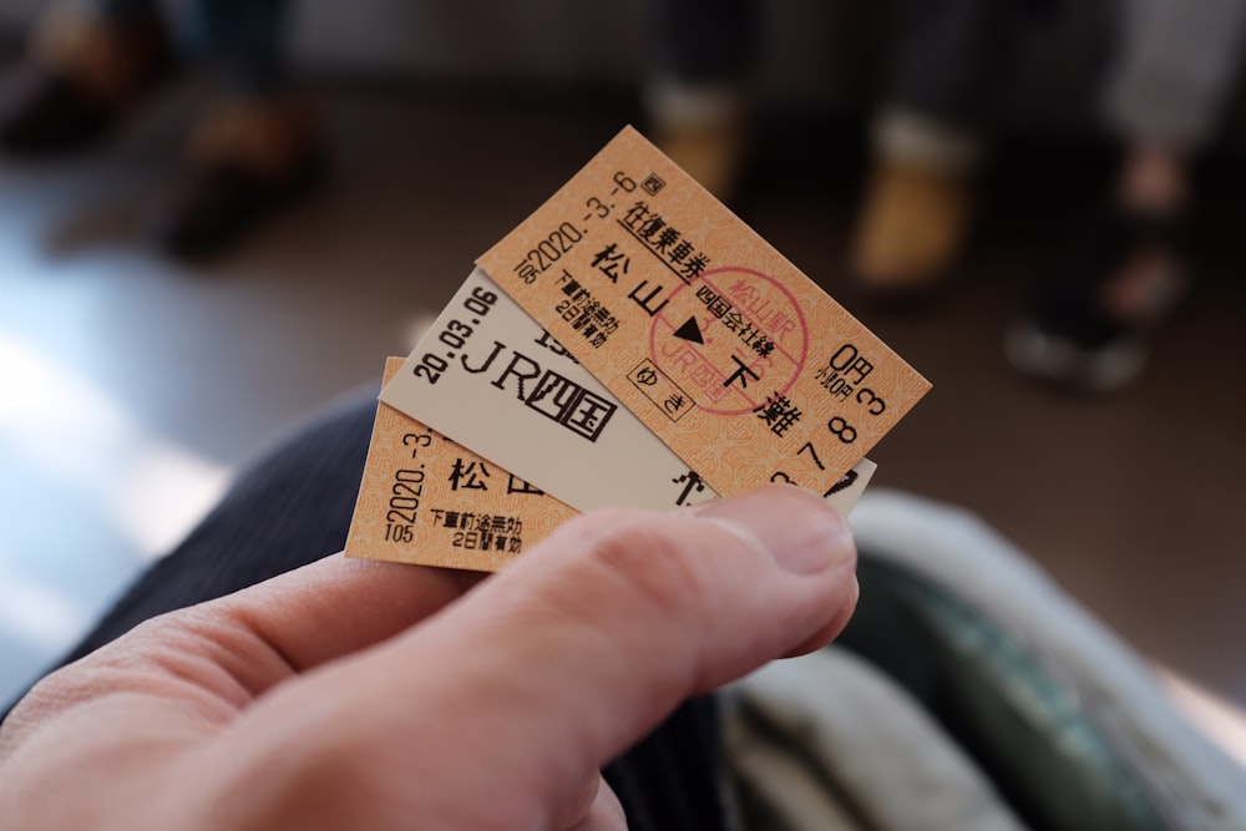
For the log: distance between the white ticket at 545,410 and the patterned ticket paper at 702,325?
1. 25 mm
2. 13 mm
3. 7 mm
4. 47 mm
Answer:
1
Roughly how long would you say the white ticket at 545,410 is?
1. 131 mm
2. 31 mm
3. 64 mm
Answer:
3
How long would the patterned ticket paper at 702,325 be if I held it up to a ruler?
1. 35 mm
2. 57 mm
3. 155 mm
4. 94 mm
Answer:
2
